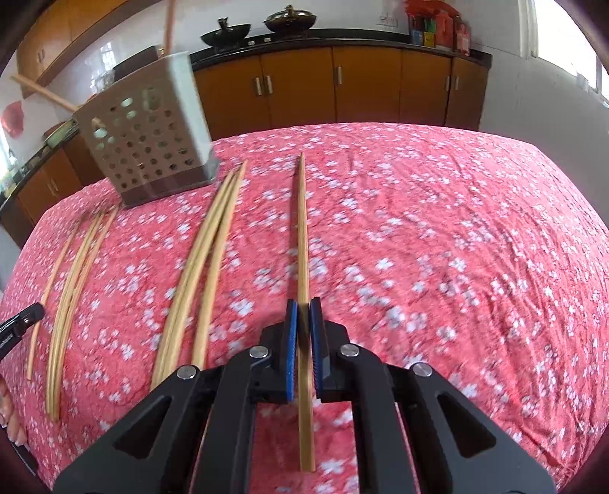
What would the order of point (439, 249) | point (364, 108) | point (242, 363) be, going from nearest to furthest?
point (242, 363)
point (439, 249)
point (364, 108)

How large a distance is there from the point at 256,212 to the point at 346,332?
0.127m

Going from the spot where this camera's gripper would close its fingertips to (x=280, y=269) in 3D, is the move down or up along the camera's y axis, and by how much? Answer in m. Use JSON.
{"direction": "up", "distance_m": 0.022}

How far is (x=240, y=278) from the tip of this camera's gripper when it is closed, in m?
0.048

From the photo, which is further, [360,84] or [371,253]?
[360,84]

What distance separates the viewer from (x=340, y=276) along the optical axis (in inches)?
5.57

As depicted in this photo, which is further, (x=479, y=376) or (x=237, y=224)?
(x=237, y=224)

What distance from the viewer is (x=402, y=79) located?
3.333 ft

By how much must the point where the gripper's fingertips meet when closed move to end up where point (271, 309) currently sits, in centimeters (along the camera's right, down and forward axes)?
(-2.0, -0.1, 0.2)

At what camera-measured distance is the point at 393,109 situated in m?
1.170

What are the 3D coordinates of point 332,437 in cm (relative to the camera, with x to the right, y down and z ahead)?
(1.3, 9.0, 8.2)

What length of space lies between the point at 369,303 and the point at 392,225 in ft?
0.222

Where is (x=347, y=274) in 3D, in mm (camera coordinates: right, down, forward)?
(27, 17, 141)

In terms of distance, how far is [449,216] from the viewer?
0.552 feet

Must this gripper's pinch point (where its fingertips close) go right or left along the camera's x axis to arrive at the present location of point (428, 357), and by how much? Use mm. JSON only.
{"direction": "right", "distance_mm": 64}

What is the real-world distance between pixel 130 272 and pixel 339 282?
169 mm

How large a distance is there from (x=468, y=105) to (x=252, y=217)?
1785 mm

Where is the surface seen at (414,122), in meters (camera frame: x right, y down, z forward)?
(0.713, -0.801, 1.243)

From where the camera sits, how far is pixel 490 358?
0.091 meters

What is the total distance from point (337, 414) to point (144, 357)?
0.393ft

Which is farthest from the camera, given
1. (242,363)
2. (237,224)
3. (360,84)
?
(360,84)

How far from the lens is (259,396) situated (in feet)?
0.213

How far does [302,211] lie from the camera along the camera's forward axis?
179mm

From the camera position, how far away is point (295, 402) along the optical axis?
9.6cm

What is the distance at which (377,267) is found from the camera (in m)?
0.142

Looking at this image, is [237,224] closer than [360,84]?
Yes

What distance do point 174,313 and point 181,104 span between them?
0.557ft
